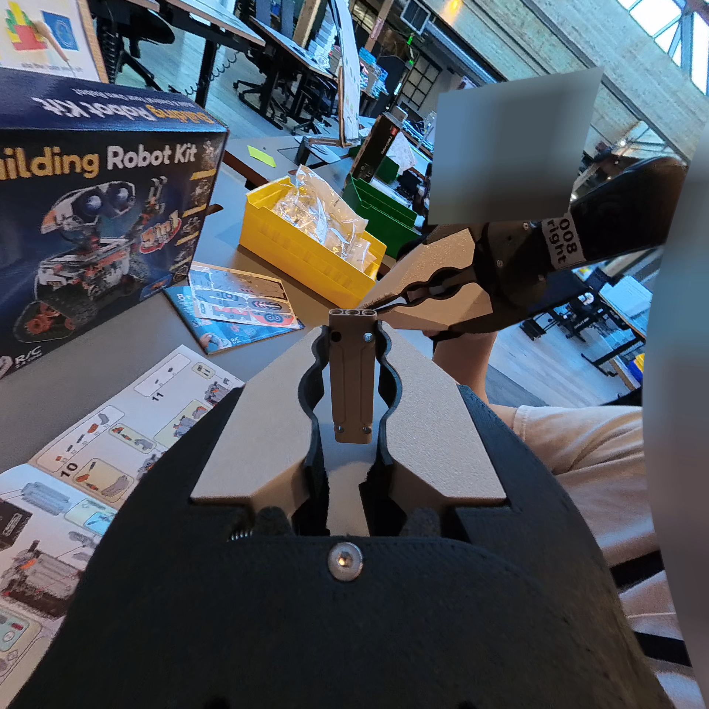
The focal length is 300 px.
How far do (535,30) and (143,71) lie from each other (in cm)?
617.5

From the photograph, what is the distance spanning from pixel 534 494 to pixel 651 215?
0.18m

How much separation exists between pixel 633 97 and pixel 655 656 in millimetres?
7425

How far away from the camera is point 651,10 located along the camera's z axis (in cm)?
441.8

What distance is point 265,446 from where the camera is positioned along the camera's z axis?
0.247 feet

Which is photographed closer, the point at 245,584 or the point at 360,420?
the point at 245,584

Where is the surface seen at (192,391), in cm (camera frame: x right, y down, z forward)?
(-19.5, 4.5, 35.9)

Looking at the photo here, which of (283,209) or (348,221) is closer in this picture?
(283,209)

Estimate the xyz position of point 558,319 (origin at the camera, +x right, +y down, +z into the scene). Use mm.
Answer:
(2485, -430, 3629)

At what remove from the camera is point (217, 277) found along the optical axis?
502 mm

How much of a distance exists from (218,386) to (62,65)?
0.36 metres

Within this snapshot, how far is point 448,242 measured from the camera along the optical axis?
0.664ft

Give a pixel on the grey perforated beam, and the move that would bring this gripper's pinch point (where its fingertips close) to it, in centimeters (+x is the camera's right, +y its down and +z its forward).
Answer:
(351,377), offset (-0.1, 2.7, 1.0)

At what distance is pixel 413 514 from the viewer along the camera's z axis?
0.06 m

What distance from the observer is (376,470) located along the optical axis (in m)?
0.42

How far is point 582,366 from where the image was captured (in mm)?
4311

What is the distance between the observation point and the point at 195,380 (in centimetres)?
36.9

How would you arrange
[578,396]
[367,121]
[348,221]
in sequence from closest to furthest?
[348,221] < [367,121] < [578,396]
